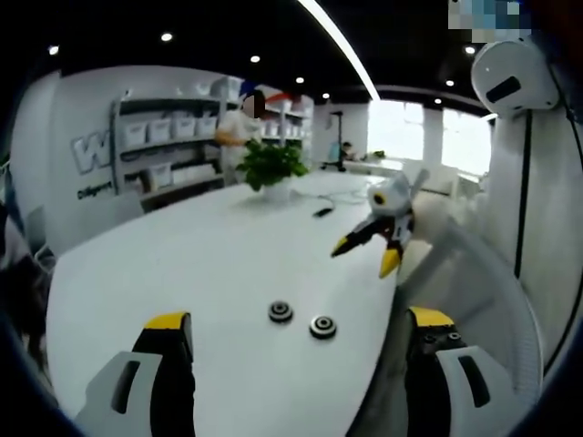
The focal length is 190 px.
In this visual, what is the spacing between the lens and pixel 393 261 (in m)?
0.28

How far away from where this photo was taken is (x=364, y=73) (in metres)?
2.58

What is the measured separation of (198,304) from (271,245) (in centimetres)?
28.1

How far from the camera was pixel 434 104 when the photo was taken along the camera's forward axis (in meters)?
3.48

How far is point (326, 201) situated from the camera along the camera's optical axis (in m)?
0.97

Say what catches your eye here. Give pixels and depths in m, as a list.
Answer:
- potted plant (269, 167): 0.860 m

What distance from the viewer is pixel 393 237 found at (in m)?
0.31

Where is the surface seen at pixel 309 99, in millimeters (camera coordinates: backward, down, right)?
(-4349, -3244, 365)

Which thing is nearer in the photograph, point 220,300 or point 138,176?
point 220,300

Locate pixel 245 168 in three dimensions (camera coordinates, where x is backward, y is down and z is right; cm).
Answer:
(-87.7, -25.8, -23.7)

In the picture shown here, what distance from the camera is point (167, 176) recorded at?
1974 millimetres

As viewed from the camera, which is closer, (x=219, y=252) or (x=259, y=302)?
(x=259, y=302)

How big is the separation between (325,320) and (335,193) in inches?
36.30

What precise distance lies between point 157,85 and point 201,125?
1.14 m

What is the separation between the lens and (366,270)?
43.6 centimetres

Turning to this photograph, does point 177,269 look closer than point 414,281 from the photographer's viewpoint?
No

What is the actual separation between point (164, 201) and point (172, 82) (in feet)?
6.00

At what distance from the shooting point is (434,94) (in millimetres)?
2992
